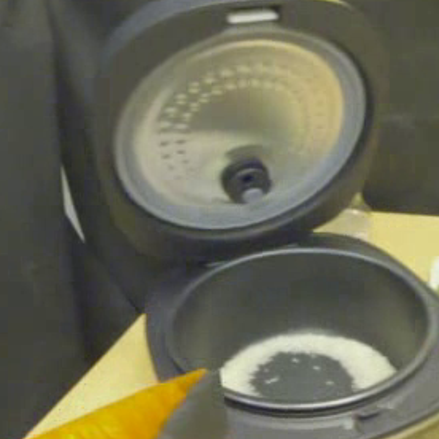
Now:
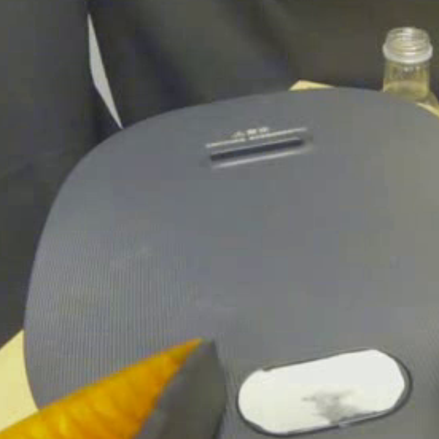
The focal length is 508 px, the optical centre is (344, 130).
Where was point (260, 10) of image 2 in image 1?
hidden
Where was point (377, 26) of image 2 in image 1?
hidden
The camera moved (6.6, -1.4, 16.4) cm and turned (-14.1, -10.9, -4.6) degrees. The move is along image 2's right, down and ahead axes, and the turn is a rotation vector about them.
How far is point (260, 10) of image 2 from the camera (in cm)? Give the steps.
Same point in image 1: hidden, so can't triangulate
Depth: about 75.6 cm
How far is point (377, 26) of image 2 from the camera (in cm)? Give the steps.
Same point in image 1: hidden, so can't triangulate
Depth: about 70.3 cm
